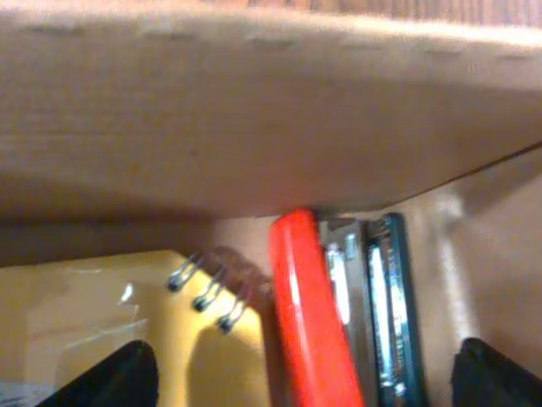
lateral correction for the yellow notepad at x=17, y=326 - Left
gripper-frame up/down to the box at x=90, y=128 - Up by 5 cm
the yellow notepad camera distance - 11 cm
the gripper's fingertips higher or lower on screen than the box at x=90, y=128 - Lower
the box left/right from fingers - Left by 3 cm
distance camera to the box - 7 cm
